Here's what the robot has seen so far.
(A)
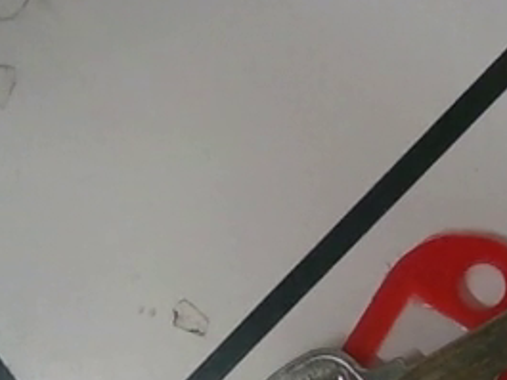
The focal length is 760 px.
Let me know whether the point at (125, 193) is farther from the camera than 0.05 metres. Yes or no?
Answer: yes
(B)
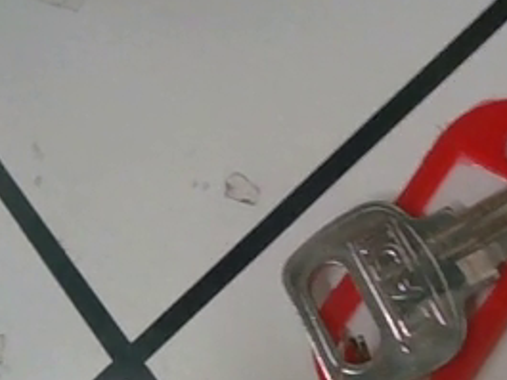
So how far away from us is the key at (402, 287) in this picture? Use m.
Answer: ~0.099 metres
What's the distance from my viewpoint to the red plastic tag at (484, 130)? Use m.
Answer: ~0.104 metres
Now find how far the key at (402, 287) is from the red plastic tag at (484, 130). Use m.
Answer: ~0.025 metres
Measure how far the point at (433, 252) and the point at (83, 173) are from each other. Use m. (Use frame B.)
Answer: ~0.061 metres
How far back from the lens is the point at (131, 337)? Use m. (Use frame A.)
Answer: ~0.114 metres
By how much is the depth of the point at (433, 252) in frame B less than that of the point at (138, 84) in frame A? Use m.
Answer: 0.023 metres
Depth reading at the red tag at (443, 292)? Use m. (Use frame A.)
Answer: ~0.097 metres
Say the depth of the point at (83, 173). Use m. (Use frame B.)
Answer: ~0.129 metres
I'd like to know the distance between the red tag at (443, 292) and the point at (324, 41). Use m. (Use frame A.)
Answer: ~0.041 metres
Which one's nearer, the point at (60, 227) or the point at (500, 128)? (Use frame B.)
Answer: the point at (500, 128)
